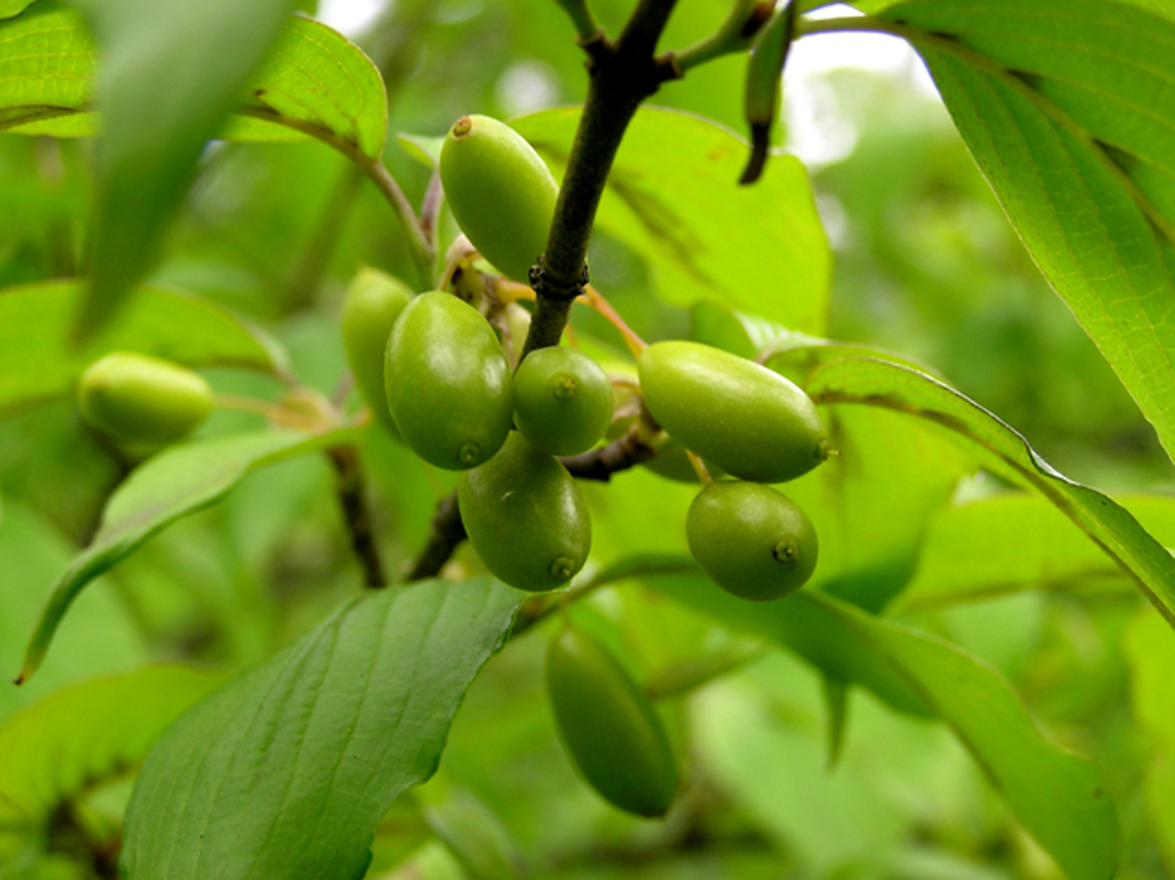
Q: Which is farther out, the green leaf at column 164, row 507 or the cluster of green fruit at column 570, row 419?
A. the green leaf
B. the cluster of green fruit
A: A.
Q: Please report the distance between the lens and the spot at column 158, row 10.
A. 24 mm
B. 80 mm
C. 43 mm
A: B.
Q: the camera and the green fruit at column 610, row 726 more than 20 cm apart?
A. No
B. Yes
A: A.
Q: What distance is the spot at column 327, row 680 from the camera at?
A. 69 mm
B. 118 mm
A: B.
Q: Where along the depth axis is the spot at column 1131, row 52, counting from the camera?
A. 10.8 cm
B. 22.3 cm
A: A.
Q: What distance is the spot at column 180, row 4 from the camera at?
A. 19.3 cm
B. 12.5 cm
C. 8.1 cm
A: C.
